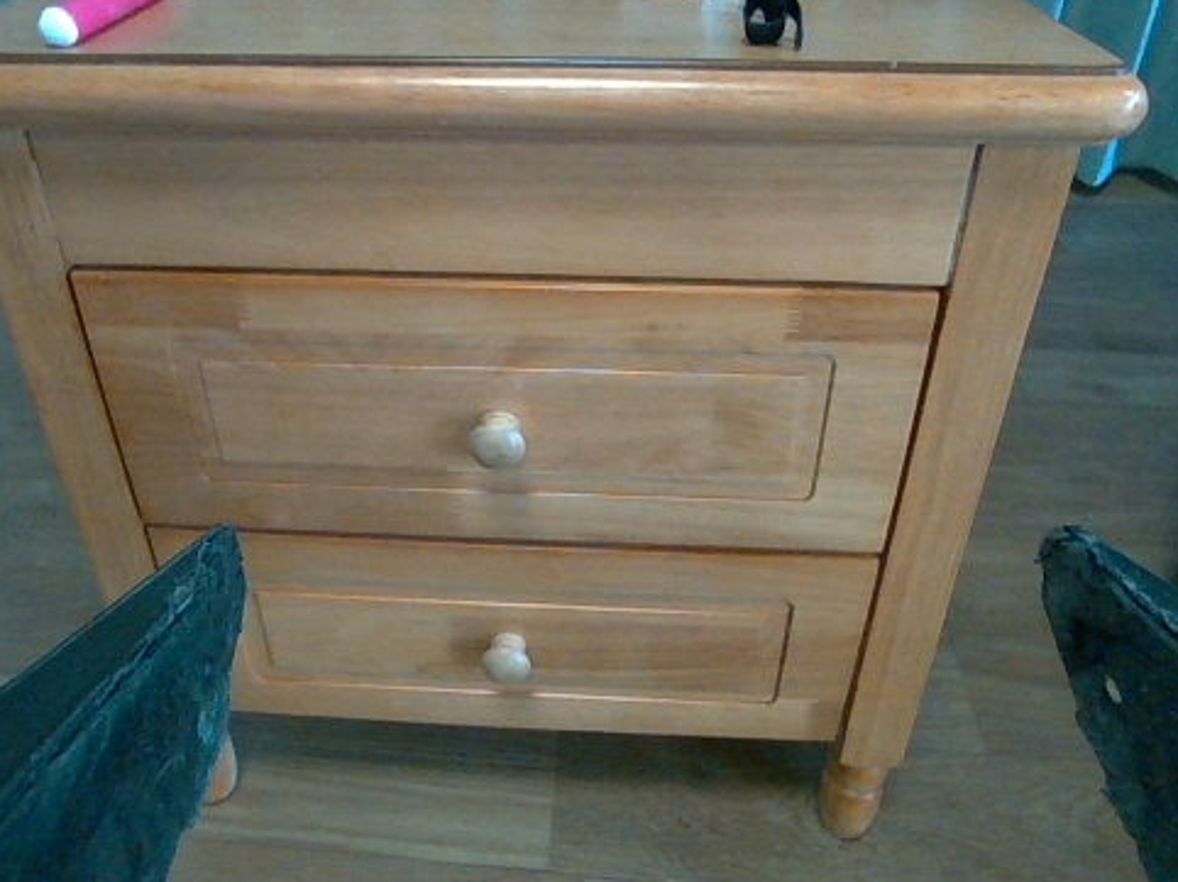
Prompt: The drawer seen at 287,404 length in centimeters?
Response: Around 36.5 centimeters long.

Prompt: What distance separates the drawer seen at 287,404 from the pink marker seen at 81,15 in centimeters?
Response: Approximately 18.4 centimeters.

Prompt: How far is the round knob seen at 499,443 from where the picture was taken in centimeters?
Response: Depth: 42.7 centimeters.

